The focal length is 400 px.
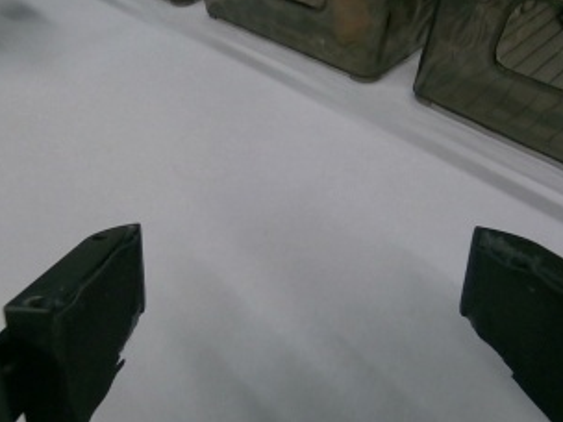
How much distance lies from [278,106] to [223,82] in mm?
42

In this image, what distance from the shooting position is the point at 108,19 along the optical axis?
300mm

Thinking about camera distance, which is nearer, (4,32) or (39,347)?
(39,347)

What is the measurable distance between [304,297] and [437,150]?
0.100 meters

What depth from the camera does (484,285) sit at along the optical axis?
0.294ft

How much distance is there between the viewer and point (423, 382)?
12.3cm

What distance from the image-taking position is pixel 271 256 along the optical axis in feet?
0.506

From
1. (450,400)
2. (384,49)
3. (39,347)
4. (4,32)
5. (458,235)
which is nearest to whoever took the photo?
(39,347)

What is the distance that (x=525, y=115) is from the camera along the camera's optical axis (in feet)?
0.595

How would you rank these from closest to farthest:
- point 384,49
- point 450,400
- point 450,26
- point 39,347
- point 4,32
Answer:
1. point 39,347
2. point 450,400
3. point 450,26
4. point 384,49
5. point 4,32

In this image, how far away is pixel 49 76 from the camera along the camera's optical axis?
24.9 centimetres

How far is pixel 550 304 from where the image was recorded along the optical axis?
0.072 meters

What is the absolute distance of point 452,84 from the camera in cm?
19.8

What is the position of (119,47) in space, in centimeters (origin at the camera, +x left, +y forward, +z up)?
(11.1, 27.0, 11.2)

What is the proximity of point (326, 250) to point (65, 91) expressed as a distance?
0.189 meters

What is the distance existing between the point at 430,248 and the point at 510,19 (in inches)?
3.92

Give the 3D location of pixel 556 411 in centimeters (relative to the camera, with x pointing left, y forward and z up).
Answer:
(-4.7, 7.1, -3.5)

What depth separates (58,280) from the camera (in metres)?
0.066

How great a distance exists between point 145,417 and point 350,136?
0.148 m

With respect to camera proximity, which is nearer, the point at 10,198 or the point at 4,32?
the point at 10,198

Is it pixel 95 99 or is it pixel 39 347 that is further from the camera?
pixel 95 99

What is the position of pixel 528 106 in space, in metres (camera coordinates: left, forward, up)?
(-0.106, 0.178, 0.045)

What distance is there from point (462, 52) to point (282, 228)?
0.380ft
